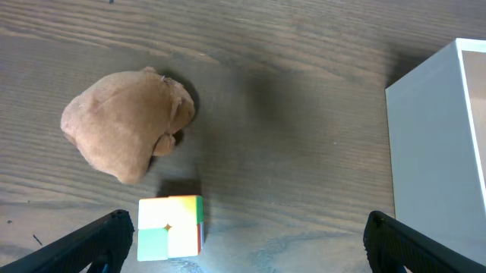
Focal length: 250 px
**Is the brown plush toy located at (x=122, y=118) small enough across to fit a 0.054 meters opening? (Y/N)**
N

